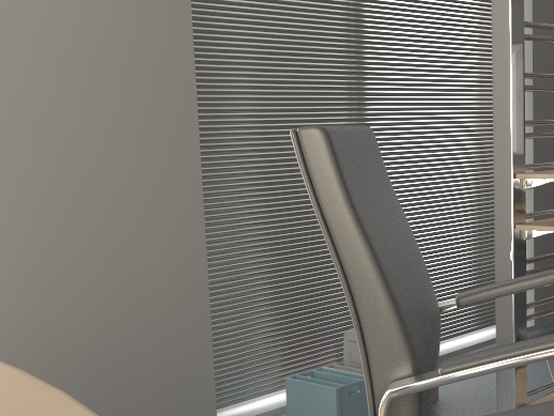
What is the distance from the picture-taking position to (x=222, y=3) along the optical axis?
3.29 m

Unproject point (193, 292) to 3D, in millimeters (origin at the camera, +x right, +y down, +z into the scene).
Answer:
(-274, 279, 3148)

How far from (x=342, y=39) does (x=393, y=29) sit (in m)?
0.30

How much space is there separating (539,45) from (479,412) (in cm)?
197

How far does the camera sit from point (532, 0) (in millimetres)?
4450

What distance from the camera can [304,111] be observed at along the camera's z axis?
11.7 feet

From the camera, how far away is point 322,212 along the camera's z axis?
128 centimetres

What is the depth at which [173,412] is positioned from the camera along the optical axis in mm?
3105

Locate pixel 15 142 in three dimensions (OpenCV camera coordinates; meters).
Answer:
(-0.71, -0.18, 2.73)

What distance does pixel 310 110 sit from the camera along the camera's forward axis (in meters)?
3.58

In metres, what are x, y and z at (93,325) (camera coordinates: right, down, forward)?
(-0.55, 0.35, 2.90)

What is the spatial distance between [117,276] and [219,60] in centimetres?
84

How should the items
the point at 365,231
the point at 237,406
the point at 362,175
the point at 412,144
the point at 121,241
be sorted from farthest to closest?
the point at 412,144 → the point at 237,406 → the point at 121,241 → the point at 362,175 → the point at 365,231

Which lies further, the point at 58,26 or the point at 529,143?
the point at 529,143

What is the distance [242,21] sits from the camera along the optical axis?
11.0 feet

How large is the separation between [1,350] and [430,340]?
160 centimetres

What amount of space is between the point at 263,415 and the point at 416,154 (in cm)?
133

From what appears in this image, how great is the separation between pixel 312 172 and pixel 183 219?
73.7 inches

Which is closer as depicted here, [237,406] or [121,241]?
[121,241]

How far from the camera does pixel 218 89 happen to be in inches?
129

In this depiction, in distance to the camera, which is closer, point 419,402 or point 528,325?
point 419,402

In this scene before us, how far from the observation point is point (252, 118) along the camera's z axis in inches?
134

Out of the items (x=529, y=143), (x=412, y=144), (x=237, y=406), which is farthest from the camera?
(x=529, y=143)
